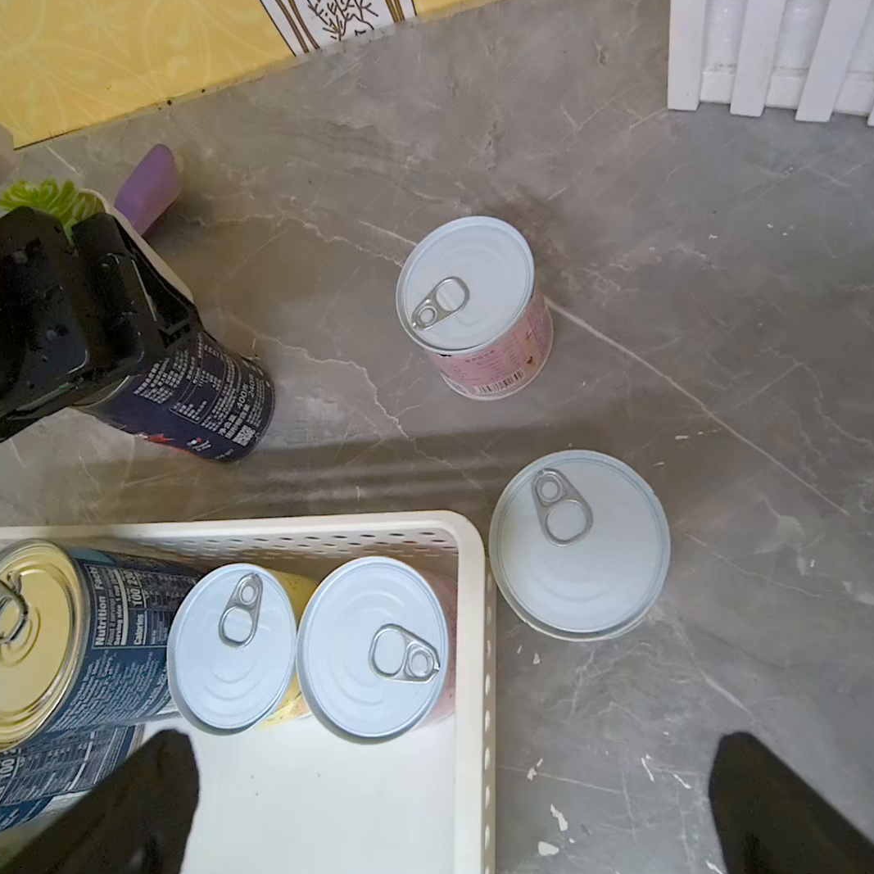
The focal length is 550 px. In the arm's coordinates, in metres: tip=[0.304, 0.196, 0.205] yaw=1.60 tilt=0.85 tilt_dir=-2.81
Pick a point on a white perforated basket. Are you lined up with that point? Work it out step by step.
White perforated basket: at (478, 717)
Going straight down, the gripper lands at: (574, 693)
Gap right in the image ≈ -0.026 m
Gap up in the image ≈ -0.005 m
Image right, in the arm's axes = (cos(yaw), sin(yaw)) = (cos(1.60), sin(1.60)) = (-0.029, 1.000)
Image up, in the arm's axes = (-sin(yaw), cos(yaw)) = (-1.000, -0.029)
Move = gap right · image right + gap up · image up = -0.026 · (-0.029, 1.000) + (-0.005) · (-1.000, -0.029) = (0.006, -0.026) m
New position = tip + move = (0.304, 0.196) + (0.006, -0.026) = (0.310, 0.170) m
Length of the move = √(0.006² + (-0.026)²) = 0.027 m
Lined up (within 0.02 m)? 0.027 ≥ 0.02, so no
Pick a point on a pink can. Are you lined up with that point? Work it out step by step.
Pink can: at (470, 305)
Going straight down, the gripper lands at: (574, 693)
Gap right in the image ≈ -0.034 m
Gap up in the image ≈ 0.175 m
Image right, in the arm's axes = (cos(yaw), sin(yaw)) = (cos(1.60), sin(1.60)) = (-0.029, 1.000)
Image up, in the arm's axes = (-sin(yaw), cos(yaw)) = (-1.000, -0.029)
Move = gap right · image right + gap up · image up = -0.034 · (-0.029, 1.000) + 0.175 · (-1.000, -0.029) = (-0.174, -0.039) m
New position = tip + move = (0.304, 0.196) + (-0.174, -0.039) = (0.130, 0.157) m
Length of the move = √((-0.174)² + (-0.039)²) = 0.178 m
Lined up (within 0.02 m)? 0.178 ≥ 0.02, so no
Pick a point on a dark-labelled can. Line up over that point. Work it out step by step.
Dark-labelled can: at (203, 398)
Going straight down, the gripper lands at: (574, 693)
Gap right in the image ≈ -0.190 m
Gap up in the image ≈ 0.143 m
Image right, in the arm's axes = (cos(yaw), sin(yaw)) = (cos(1.60), sin(1.60)) = (-0.029, 1.000)
Image up, in the arm's axes = (-sin(yaw), cos(yaw)) = (-1.000, -0.029)
Move = gap right · image right + gap up · image up = -0.190 · (-0.029, 1.000) + 0.143 · (-1.000, -0.029) = (-0.137, -0.194) m
New position = tip + move = (0.304, 0.196) + (-0.137, -0.194) = (0.167, 0.002) m
Length of the move = √((-0.137)² + (-0.194)²) = 0.237 m
Lined up to begin with (within 0.02 m)? 0.237 ≥ 0.02, so no
